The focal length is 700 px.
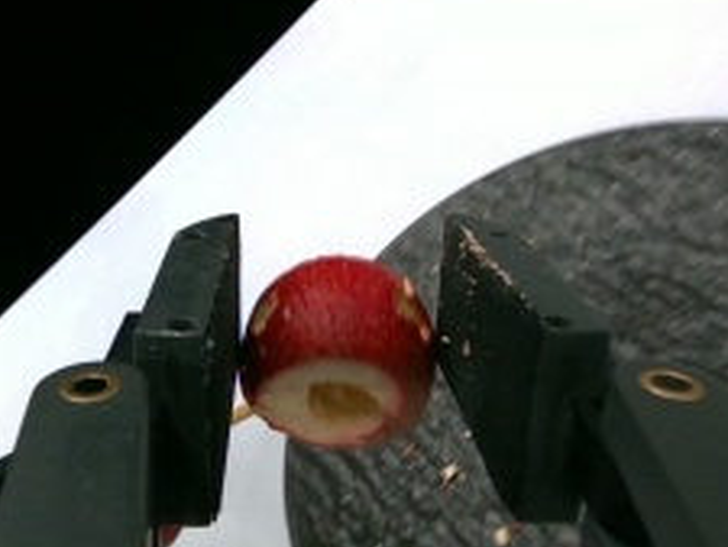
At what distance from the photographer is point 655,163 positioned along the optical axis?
0.25 meters

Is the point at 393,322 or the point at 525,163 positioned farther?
the point at 525,163

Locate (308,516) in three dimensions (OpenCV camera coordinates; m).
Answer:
(-0.018, 0.078, 0.229)

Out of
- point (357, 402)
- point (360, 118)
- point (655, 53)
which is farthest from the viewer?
point (360, 118)

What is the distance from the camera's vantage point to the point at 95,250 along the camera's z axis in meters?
0.51

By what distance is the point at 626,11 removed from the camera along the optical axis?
0.36m

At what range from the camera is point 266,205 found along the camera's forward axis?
0.42 metres

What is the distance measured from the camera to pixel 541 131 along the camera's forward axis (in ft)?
1.08

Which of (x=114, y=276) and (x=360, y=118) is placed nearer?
(x=360, y=118)

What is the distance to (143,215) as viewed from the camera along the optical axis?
1.647 feet

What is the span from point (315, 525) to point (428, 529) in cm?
3.6

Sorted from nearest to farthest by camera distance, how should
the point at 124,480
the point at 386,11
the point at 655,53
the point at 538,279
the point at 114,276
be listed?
the point at 124,480 → the point at 538,279 → the point at 655,53 → the point at 114,276 → the point at 386,11

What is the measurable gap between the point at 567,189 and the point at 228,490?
0.581 ft

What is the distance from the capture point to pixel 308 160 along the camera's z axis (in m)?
0.42

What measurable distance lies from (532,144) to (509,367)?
10.07 inches

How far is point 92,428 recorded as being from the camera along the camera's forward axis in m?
0.07

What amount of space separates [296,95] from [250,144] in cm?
4.9

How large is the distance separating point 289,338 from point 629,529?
0.05 m

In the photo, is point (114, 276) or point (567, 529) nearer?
point (567, 529)

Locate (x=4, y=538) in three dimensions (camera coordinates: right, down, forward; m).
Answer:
(-0.028, 0.020, 0.052)

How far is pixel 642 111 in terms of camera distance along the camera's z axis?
0.30m

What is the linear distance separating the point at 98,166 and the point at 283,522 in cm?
83.3

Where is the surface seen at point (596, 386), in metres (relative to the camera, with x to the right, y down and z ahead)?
(0.026, 0.012, 0.082)
